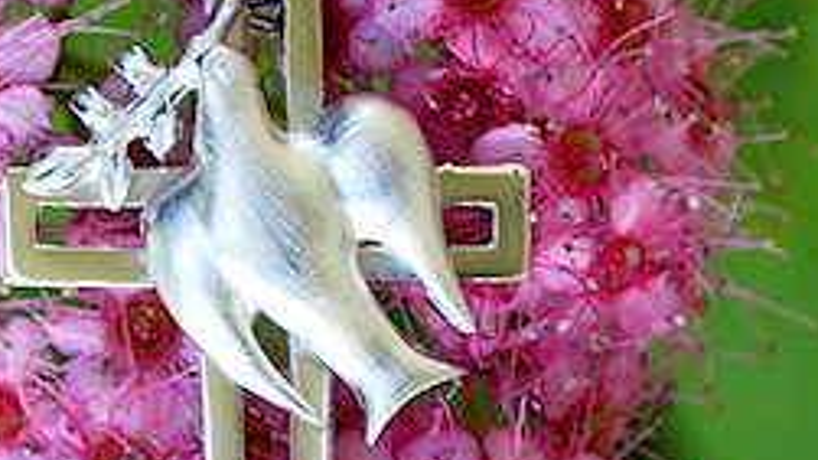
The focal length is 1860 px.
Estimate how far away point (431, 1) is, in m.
0.069
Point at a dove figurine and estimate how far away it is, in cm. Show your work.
Pixel: (301, 239)
Opposite edges: (200, 63), (402, 406)
Apparent span = √((402 - 200)² + (406 - 63)²) = 398 px
True span ≈ 1.4 cm
Distance = focal length · true span / apparent span = 1860 · 1.4 / 398 = 6.5 cm
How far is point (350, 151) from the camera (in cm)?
6.6
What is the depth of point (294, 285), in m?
0.066
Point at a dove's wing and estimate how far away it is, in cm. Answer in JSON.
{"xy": [392, 194], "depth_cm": 6.5}
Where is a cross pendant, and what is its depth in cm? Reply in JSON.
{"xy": [301, 376], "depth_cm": 6.9}
